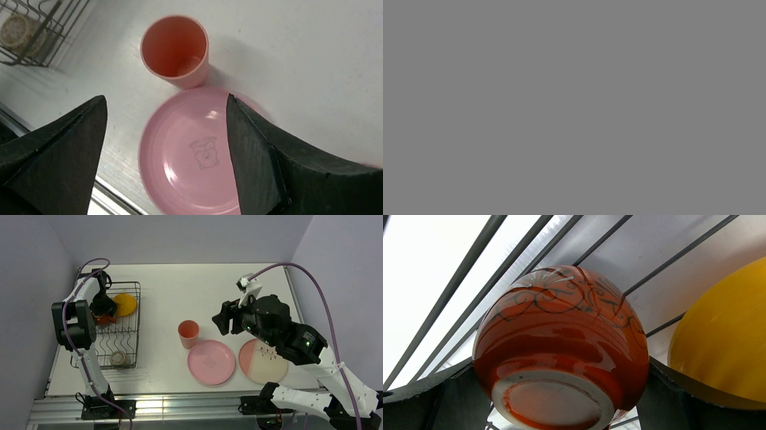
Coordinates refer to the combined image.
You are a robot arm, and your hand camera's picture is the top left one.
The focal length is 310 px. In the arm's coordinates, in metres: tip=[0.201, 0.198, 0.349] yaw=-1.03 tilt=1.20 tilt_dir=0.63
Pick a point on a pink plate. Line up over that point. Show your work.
Pink plate: at (193, 157)
Where the gripper would land: (223, 146)
Error right in the picture ≈ -0.045 m
Error up in the picture ≈ -0.016 m
Picture right, in the arm's axes = (cos(yaw), sin(yaw)) = (cos(-1.03), sin(-1.03)) = (0.515, -0.857)
Picture up, in the arm's axes = (-sin(yaw), cos(yaw)) = (0.857, 0.515)
Move = error right × picture right + error up × picture up = -0.045 × (0.515, -0.857) + (-0.016) × (0.857, 0.515) = (-0.037, 0.030) m
Target = tip + move = (0.201, 0.198) + (-0.037, 0.030) = (0.164, 0.228) m
Distance to move = √((-0.037)² + 0.030²) = 0.048 m
Lined up before moving (within 0.02 m)? 0.048 ≥ 0.02, so no
